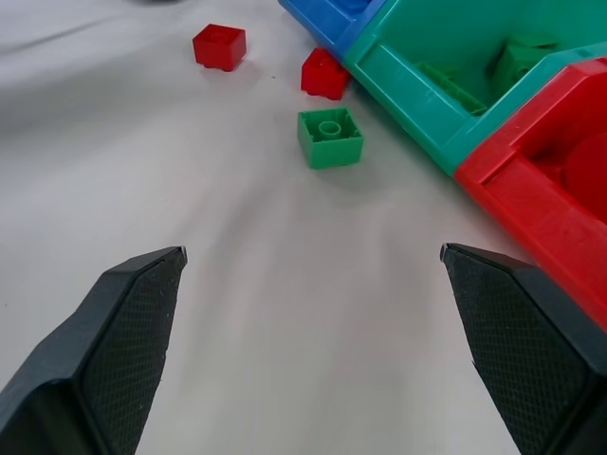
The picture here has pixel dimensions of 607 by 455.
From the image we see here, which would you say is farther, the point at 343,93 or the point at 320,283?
the point at 343,93

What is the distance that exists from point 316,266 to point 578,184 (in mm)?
119

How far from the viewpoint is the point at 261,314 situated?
16.6 centimetres

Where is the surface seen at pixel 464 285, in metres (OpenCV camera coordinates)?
(0.040, 0.015, 0.092)

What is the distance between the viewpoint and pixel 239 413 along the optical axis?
0.139 m

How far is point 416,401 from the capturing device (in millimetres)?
144

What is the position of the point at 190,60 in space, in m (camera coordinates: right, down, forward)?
(-0.088, -0.134, 0.299)

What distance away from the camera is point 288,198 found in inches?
8.21

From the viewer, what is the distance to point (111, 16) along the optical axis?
0.344 meters

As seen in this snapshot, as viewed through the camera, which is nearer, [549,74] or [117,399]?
[117,399]

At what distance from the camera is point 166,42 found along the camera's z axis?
315 millimetres

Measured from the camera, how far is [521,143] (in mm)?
172

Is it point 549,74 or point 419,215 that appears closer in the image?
point 549,74

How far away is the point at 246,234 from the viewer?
0.191 meters

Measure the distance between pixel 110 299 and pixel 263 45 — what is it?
30.4cm

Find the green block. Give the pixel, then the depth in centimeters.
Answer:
(329, 136), 21.4 centimeters

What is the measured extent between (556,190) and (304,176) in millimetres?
124

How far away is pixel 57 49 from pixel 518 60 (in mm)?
354
